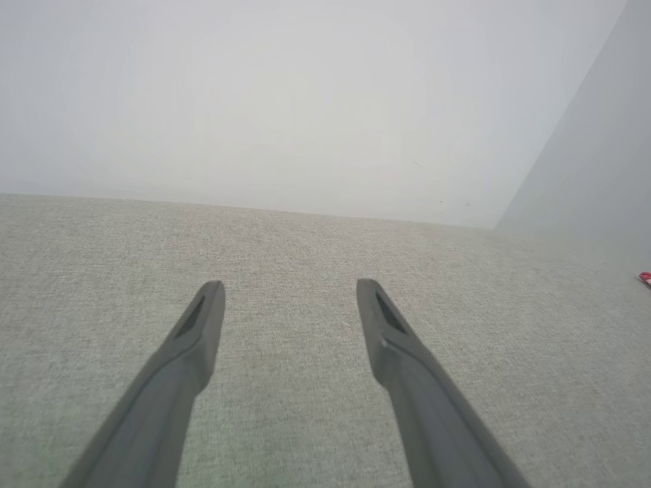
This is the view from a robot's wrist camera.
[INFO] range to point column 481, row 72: 54.4 centimeters
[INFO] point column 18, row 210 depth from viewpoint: 25.5 centimeters
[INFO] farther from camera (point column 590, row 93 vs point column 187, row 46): point column 590, row 93
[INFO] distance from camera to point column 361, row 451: 15.2 centimeters
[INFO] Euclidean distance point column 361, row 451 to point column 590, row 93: 75.6 centimeters
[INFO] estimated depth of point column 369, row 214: 63.4 centimeters
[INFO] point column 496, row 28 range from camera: 50.9 centimeters
